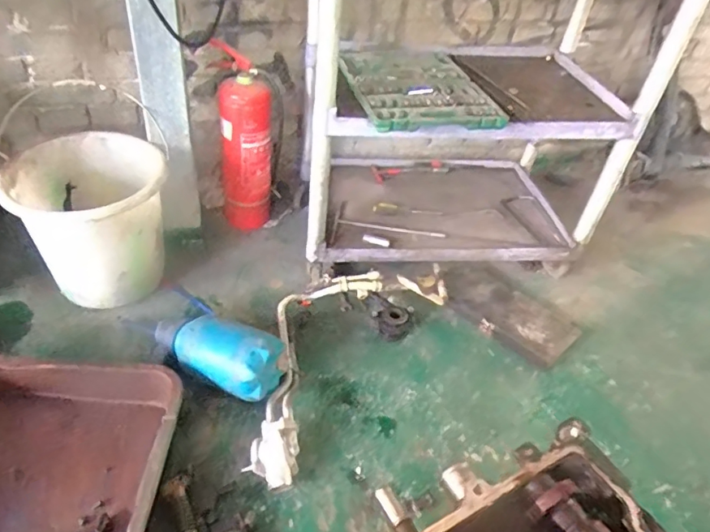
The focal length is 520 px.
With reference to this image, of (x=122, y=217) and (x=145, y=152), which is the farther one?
(x=145, y=152)

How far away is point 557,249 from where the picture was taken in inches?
51.09

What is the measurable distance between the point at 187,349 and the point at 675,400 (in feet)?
3.39

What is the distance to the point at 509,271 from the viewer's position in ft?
4.51

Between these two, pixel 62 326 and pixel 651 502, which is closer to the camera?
pixel 651 502

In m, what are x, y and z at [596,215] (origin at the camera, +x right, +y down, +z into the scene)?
(0.552, -0.116, 1.233)

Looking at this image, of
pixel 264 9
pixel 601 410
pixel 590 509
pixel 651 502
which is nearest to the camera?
pixel 590 509

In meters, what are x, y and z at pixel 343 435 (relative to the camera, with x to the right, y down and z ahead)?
(-0.023, 0.328, 1.002)

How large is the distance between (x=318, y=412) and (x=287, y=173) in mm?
787

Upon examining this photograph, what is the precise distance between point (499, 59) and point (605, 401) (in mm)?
850

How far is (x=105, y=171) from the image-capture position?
3.834 feet

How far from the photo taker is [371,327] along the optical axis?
1206 mm

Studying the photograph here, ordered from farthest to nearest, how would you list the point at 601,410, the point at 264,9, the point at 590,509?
1. the point at 264,9
2. the point at 601,410
3. the point at 590,509

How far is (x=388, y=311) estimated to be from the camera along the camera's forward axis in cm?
120.7

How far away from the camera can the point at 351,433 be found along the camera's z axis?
39.71 inches

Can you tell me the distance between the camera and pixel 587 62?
63.34 inches

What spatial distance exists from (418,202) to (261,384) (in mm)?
732

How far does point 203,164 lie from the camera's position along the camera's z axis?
1437 millimetres

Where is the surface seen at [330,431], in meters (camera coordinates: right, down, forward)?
(-0.048, 0.322, 1.005)

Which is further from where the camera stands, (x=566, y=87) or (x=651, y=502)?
(x=566, y=87)

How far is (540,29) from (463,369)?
3.220 ft

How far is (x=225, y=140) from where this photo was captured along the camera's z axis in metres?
1.29

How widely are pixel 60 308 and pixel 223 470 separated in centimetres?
56.5
